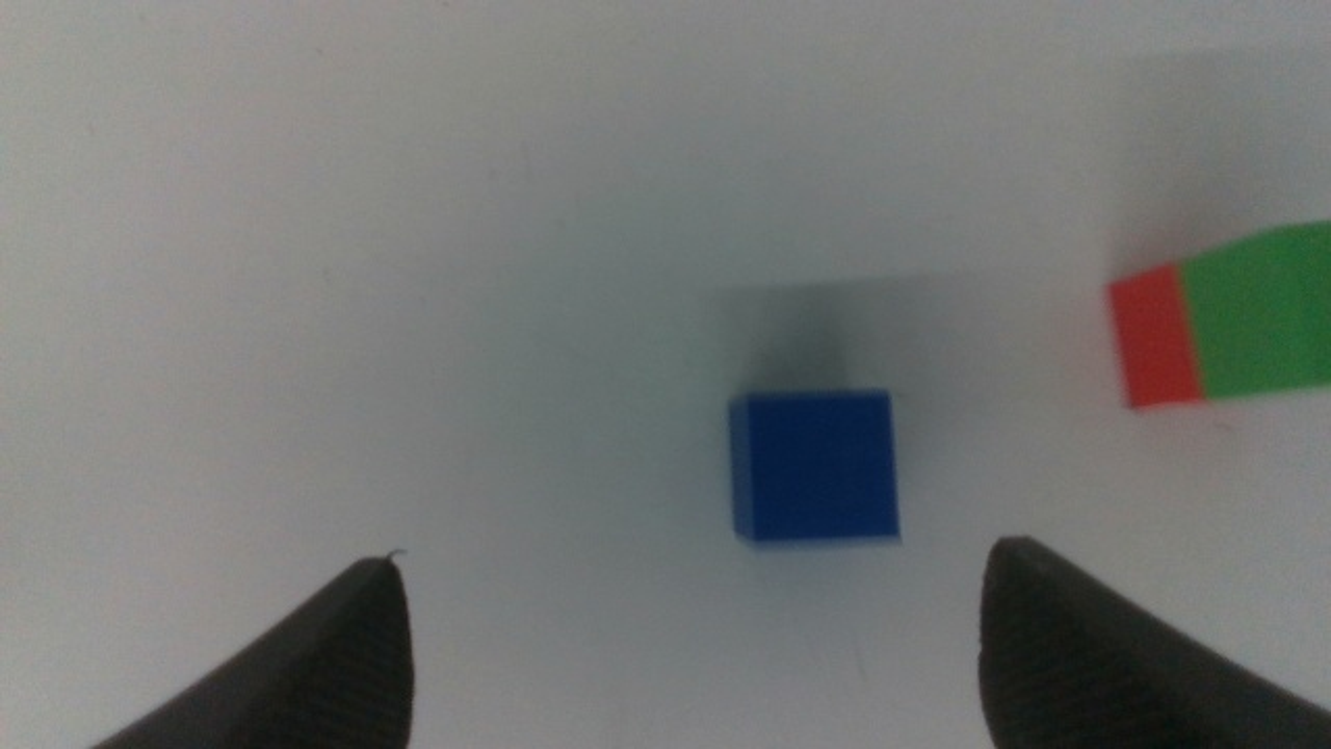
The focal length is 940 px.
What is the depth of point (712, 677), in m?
0.36
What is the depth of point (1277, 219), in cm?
40.5
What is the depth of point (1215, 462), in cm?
38.7
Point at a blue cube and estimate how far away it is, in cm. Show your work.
Location: (816, 467)
Edges: (810, 391), (817, 541)
Size in the image = √((817 − 810)² + (541 − 391)²) = 150 px
Physical size ≈ 5.1 cm
Depth = focal length × physical size / size in the image = 940 × 5.1 / 150 = 32.0 cm
